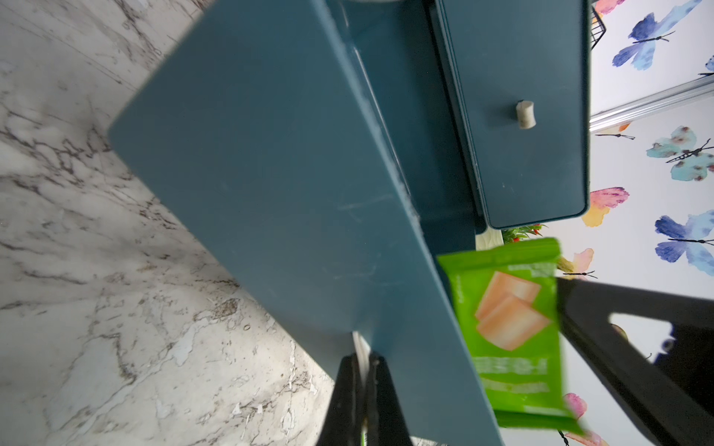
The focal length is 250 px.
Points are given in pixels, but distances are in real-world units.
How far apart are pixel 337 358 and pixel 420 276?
63 mm

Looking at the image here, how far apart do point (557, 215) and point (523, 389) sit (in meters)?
0.149

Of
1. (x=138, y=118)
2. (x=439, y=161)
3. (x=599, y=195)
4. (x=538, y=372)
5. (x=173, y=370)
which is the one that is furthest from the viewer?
(x=599, y=195)

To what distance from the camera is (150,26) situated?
149 mm

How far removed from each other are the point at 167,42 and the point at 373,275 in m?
0.194

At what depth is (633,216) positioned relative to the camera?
624 millimetres

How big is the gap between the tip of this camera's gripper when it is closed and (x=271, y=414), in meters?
0.121

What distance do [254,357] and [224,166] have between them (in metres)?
0.149

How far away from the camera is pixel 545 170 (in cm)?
18.5

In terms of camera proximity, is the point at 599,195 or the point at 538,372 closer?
the point at 538,372

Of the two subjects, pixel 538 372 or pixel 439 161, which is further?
pixel 439 161

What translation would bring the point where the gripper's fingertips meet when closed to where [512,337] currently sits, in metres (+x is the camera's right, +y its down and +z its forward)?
(0.066, -0.006, 0.012)

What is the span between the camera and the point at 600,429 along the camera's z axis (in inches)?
20.34

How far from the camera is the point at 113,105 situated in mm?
126

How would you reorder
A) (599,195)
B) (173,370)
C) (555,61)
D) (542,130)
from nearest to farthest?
(173,370) → (555,61) → (542,130) → (599,195)

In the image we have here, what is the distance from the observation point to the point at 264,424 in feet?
0.543

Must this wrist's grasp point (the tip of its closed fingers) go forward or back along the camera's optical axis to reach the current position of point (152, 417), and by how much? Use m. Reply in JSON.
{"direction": "forward", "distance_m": 0.022}

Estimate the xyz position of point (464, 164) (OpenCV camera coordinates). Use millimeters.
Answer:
(87, -49, 209)

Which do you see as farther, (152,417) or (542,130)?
(542,130)

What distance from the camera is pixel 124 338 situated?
0.114 m

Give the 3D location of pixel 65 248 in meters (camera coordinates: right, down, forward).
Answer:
(-0.122, 0.008, 0.103)

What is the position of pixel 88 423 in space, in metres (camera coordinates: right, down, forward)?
(-0.109, 0.074, 0.100)

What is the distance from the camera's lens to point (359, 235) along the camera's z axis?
0.065m

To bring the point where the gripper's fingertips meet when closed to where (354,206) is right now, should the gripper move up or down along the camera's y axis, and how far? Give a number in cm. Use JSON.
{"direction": "up", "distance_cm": 5.5}

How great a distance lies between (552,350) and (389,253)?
0.297 ft

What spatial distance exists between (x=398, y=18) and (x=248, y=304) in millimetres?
212

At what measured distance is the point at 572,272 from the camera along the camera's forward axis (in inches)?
25.20
